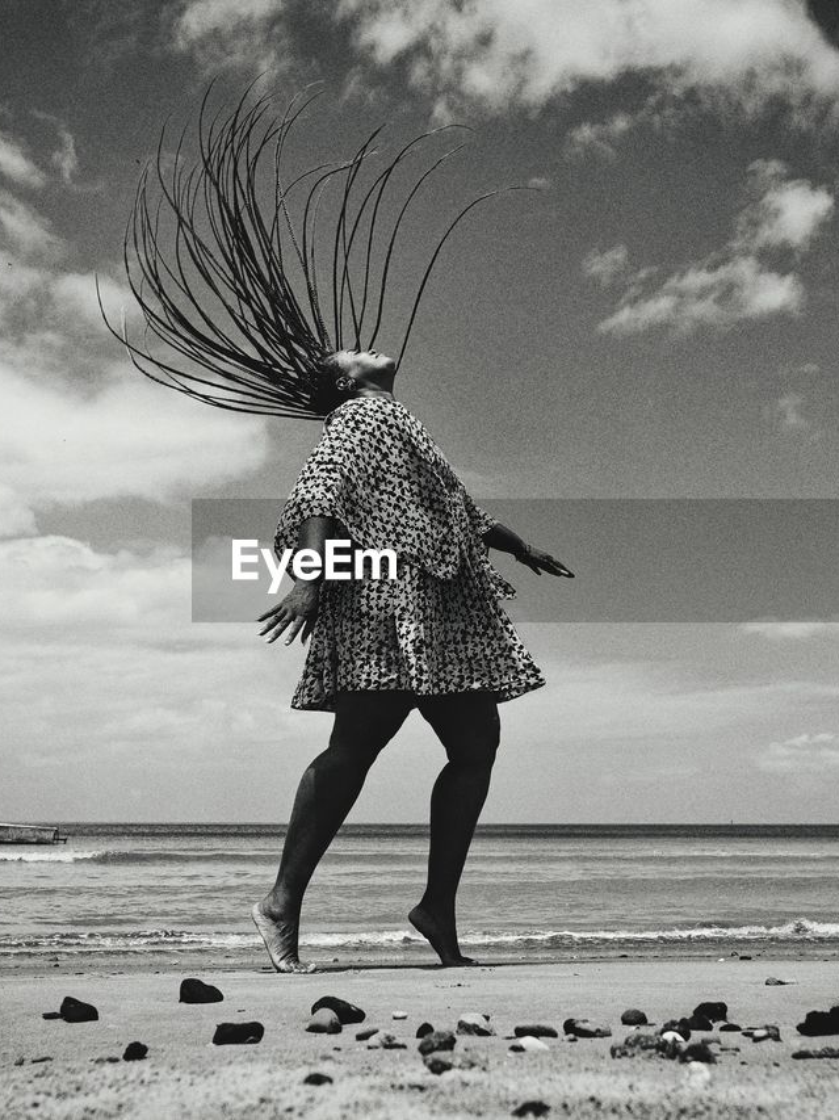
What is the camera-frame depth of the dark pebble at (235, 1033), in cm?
209.8
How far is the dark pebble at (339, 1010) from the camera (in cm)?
232.0
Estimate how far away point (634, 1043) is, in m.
1.96
